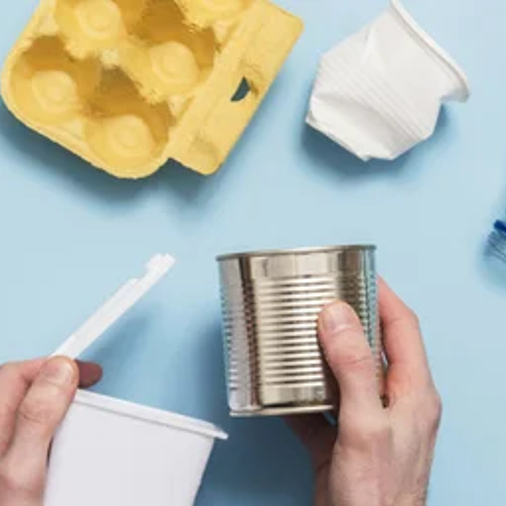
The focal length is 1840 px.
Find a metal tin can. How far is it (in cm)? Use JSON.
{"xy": [289, 325], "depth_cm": 87.5}
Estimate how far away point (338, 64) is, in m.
0.981
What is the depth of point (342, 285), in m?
0.877
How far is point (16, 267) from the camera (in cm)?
100.6
